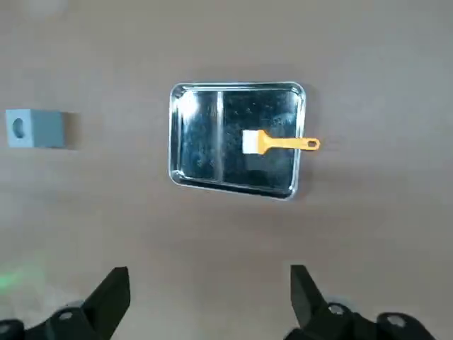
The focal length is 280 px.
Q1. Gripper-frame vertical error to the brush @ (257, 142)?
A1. up 6.7 centimeters

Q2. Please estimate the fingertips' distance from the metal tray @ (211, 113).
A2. 42.1 centimeters

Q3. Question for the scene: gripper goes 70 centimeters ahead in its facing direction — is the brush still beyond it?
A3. no

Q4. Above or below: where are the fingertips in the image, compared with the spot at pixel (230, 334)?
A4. above

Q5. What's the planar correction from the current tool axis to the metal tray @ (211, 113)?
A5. left 2.5 centimeters, then up 12.2 centimeters

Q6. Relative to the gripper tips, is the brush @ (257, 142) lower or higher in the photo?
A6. higher

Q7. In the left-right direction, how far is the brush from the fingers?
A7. right 6.2 centimeters

